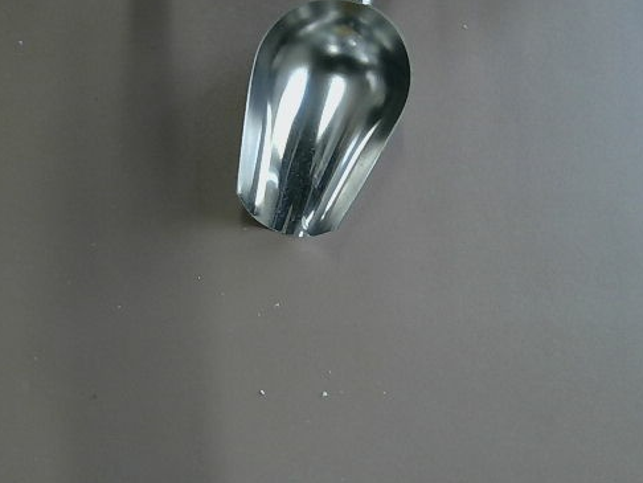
### Tell me the distance between the camera and point (242, 473). Report lengths in millimeters. Return JSON.
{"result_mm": 387}

### How far does the camera sit from point (183, 151)? Report lengths in millimeters. Return JSON.
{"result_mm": 400}

### What depth would a depth sensor at the camera report for point (414, 285)? Report lengths in millimeters. Return JSON.
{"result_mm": 403}

### At what distance from the camera does point (262, 181) appear? Report lengths in millimeters. Return JSON.
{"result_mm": 381}

### is point (392, 405) closer than 900 mm to the camera
Return JSON.
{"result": true}

### So how far away from us is point (211, 320) in this picture? Report lengths in millimeters. Return JSON.
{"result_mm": 393}

### I want to know how far point (413, 40) is from the camera. Report lengths in millimeters. Return JSON.
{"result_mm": 416}

### how far between point (211, 320) and point (414, 285)
Report lengths in millimeters. Return JSON.
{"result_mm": 134}

